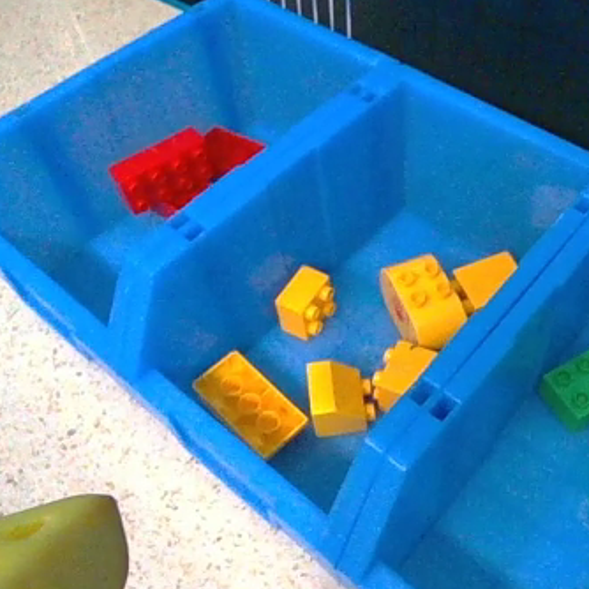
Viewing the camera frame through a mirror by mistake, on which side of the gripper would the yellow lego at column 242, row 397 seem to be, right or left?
right
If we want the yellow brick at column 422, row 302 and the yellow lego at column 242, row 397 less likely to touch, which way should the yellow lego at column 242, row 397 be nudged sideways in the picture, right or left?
left
